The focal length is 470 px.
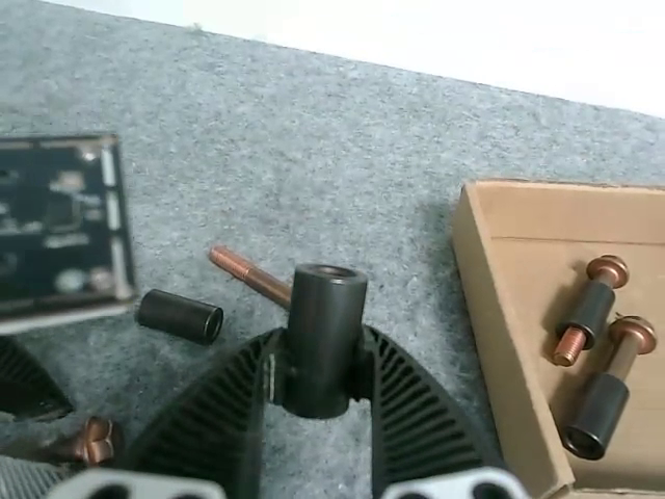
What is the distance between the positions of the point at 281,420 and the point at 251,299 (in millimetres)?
64

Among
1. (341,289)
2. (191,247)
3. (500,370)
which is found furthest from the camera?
(191,247)

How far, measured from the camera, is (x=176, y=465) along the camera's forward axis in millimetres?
77

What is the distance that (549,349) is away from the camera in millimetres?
225

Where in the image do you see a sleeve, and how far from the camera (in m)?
(327, 306), 0.120 m

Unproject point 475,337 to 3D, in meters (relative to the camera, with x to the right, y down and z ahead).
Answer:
(0.062, 0.041, 0.222)

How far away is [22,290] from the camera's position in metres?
0.078

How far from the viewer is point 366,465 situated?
0.183 meters

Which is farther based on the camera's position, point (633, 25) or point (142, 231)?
point (633, 25)

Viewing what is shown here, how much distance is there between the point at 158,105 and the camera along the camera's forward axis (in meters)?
0.346

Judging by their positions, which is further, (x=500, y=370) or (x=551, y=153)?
(x=551, y=153)

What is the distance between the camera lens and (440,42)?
1.312 ft

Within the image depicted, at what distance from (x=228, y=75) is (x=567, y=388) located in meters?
0.333

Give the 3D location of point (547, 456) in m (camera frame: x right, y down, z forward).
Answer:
(0.065, 0.067, 0.152)

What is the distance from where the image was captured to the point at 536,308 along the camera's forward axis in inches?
9.52

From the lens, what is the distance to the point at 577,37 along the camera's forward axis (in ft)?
1.227

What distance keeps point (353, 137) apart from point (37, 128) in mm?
214

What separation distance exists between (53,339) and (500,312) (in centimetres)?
19.4
